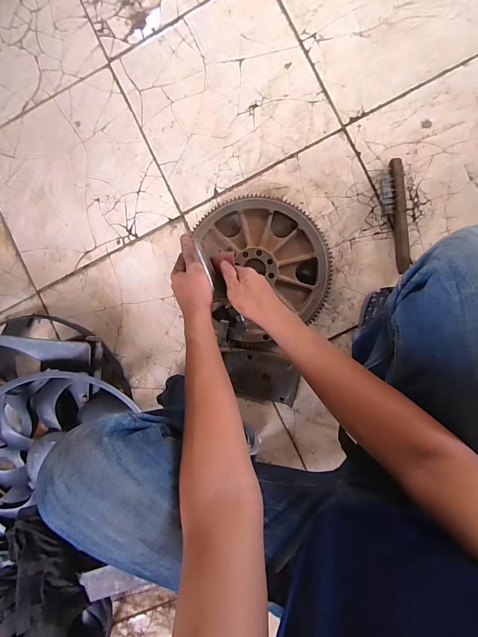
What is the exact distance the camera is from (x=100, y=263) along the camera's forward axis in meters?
0.749

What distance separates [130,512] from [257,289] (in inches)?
11.22

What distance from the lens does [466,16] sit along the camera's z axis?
0.648 meters

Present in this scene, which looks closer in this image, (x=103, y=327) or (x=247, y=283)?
(x=247, y=283)

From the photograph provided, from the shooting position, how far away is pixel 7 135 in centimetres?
76.4

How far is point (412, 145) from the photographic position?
0.669 m

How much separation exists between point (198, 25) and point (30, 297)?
745mm

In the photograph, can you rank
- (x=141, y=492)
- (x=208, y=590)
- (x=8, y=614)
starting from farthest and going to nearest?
(x=8, y=614), (x=141, y=492), (x=208, y=590)

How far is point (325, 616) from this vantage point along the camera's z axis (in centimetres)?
29.9

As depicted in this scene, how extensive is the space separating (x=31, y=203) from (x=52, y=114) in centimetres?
22.1

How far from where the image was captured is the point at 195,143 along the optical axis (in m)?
0.718

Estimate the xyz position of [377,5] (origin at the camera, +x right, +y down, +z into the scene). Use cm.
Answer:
(29.4, -66.3, 65.9)

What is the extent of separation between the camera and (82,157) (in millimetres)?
747

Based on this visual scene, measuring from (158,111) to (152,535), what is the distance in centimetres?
81.7

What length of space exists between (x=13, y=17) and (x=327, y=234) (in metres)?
0.916

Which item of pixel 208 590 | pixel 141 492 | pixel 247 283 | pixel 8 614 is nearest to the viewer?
pixel 208 590

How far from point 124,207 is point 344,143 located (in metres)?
0.521

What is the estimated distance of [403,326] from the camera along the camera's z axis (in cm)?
31.7

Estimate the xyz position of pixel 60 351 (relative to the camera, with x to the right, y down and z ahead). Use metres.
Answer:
(-0.371, 0.069, 0.646)

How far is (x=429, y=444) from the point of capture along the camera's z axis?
0.294 metres

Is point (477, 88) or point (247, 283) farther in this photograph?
point (477, 88)

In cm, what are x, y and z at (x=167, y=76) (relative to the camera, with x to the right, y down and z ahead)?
(-16.5, -56.0, 72.0)

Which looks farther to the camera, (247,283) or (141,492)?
(247,283)
